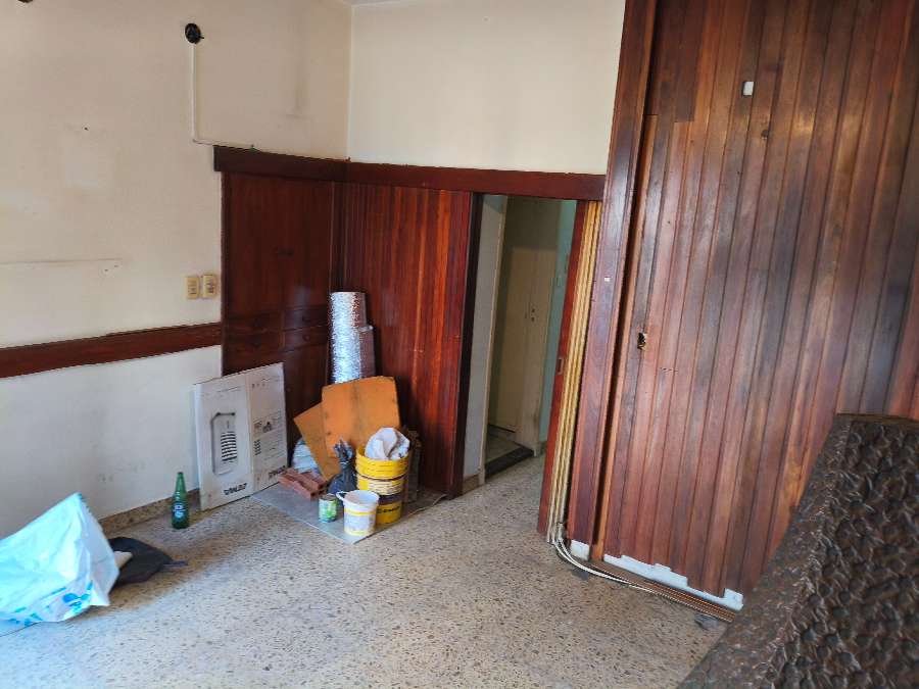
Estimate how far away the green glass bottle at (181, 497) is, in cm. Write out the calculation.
Opposite edges: (179, 471), (179, 529)
True size ≈ 30.8 cm
Size in the image = 529 − 471 = 58 px
Focal length ≈ 690 px
Distance = focal length × true size / size in the image = 690 × 30.8 / 58 = 366.4 cm
